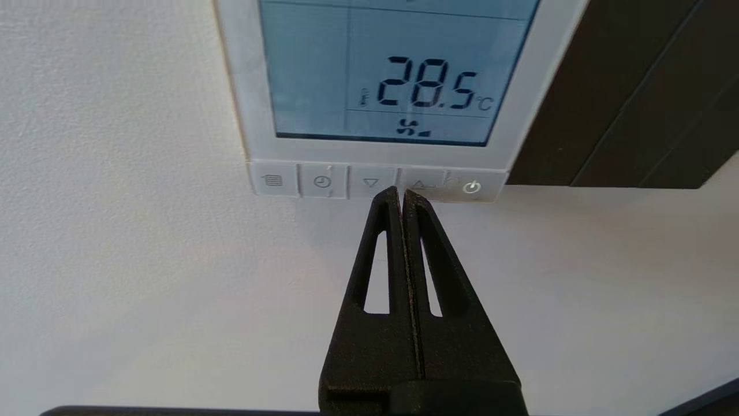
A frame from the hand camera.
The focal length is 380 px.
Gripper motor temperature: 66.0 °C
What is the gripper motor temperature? The gripper motor temperature is 66.0 °C.
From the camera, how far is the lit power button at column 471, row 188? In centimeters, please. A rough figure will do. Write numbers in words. twelve centimetres
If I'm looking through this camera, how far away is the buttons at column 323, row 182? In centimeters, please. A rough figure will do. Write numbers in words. eleven centimetres
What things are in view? A wall-mounted thermostat with a screen and a row of buttons, a white wall, a dark brown panelled surface and a black gripper are in view.
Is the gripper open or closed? The gripper is closed.
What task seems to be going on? Pressing a thermostat button
